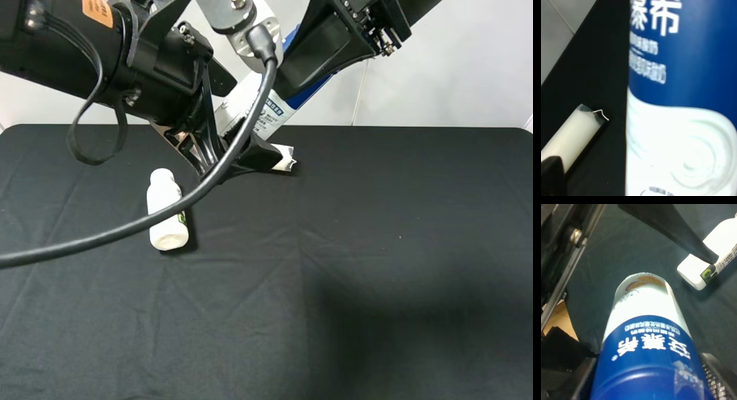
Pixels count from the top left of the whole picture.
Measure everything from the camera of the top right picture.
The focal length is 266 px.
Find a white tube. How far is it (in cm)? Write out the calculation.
Pixel: (568, 136)
Endpoints: (553, 135), (578, 155)
Apparent span = sqrt((578 - 553)**2 + (155 - 135)**2) = 32 px
True span ~ 4.9 cm
Depth = focal length * true span / apparent span = 266 * 4.9 / 32 = 40.7 cm
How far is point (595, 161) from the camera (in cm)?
42.1
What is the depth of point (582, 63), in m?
0.489
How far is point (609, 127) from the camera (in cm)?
43.8
